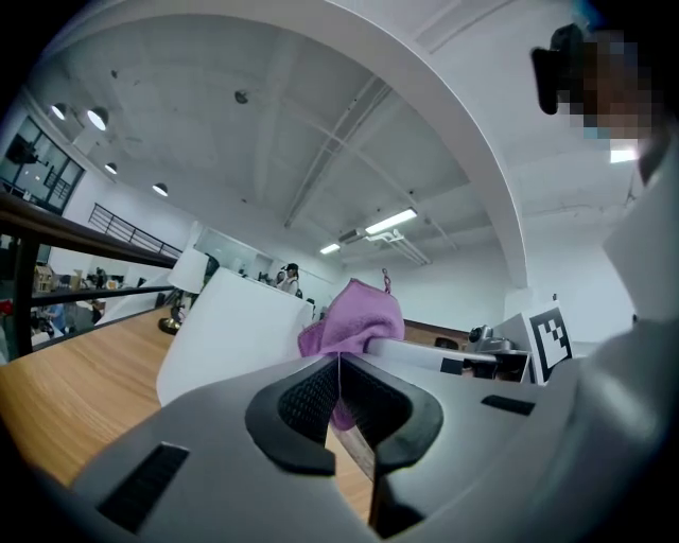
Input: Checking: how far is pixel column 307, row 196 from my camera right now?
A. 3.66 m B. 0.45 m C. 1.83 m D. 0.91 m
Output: A
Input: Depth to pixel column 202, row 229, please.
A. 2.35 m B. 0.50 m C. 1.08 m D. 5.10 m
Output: D
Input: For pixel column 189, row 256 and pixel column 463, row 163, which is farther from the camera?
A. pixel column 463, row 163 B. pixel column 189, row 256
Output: A
